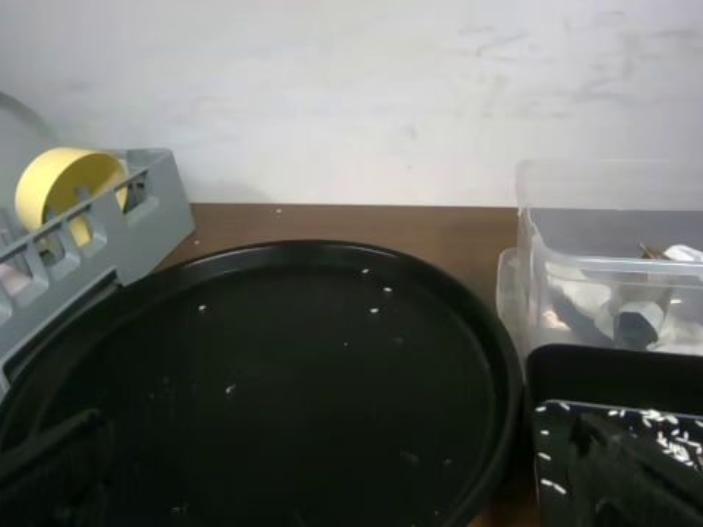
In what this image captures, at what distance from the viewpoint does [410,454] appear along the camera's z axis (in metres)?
0.285

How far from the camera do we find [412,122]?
0.575 meters

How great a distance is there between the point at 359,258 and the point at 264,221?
18.4cm

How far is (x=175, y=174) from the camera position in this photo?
0.567m

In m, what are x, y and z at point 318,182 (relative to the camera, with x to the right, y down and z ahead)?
(-0.045, -0.109, 0.637)

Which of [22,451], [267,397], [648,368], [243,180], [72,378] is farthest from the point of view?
[243,180]

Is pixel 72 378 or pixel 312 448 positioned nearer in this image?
pixel 312 448

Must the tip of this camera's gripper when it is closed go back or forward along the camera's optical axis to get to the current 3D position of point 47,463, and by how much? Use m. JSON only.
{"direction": "back", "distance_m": 0.022}

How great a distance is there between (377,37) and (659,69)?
0.298 metres

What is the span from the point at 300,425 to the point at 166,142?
0.492 metres

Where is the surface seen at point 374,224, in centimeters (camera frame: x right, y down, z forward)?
(2.7, -4.8, 58.7)

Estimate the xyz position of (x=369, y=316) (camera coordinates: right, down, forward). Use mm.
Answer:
(15, 46, 410)

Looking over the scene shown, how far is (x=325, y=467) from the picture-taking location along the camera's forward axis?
0.922ft

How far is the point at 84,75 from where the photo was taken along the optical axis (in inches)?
24.63

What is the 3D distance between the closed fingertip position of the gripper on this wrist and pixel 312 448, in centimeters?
21.6

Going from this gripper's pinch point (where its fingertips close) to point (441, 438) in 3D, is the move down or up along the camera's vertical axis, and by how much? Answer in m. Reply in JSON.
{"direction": "down", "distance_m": 0.073}

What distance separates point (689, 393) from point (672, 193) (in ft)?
1.142

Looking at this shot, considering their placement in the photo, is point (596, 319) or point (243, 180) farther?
point (243, 180)

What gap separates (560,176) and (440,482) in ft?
0.948

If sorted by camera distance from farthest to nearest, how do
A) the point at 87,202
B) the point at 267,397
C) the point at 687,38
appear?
1. the point at 687,38
2. the point at 87,202
3. the point at 267,397

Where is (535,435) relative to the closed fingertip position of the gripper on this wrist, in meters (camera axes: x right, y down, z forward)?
(0.112, 0.067, 0.189)

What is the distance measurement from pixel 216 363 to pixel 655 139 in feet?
1.705

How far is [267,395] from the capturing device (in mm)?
336

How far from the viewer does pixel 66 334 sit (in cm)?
38.7

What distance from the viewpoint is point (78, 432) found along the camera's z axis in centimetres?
8.2

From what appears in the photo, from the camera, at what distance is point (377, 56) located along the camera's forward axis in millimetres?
545

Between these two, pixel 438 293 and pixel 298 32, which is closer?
pixel 438 293
